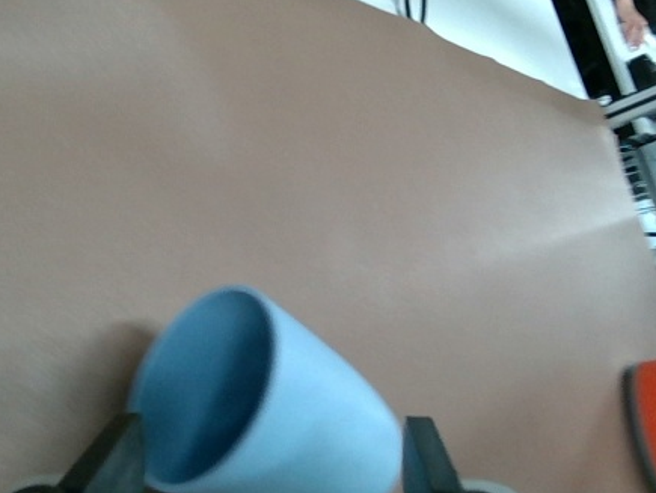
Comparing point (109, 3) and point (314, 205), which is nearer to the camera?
point (109, 3)

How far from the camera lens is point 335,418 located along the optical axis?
20.8 cm

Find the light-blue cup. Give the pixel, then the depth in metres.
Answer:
(261, 415), 0.176 metres

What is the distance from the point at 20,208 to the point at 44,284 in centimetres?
3.1

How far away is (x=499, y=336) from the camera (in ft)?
1.67

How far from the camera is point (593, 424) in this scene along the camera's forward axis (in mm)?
616

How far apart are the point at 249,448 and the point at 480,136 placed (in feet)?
1.68

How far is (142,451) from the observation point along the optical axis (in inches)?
6.07

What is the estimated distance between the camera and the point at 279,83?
379 mm

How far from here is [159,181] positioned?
27.9cm

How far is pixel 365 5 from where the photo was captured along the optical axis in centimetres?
50.8

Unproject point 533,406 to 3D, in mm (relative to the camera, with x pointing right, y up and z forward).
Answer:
(180, -140, 518)

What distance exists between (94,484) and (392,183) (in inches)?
14.07

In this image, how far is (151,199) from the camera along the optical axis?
0.27 m

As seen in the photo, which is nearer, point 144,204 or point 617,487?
point 144,204

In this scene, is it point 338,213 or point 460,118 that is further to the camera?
point 460,118

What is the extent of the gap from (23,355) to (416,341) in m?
0.27

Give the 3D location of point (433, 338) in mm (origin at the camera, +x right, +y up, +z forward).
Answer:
(76, -66, 425)
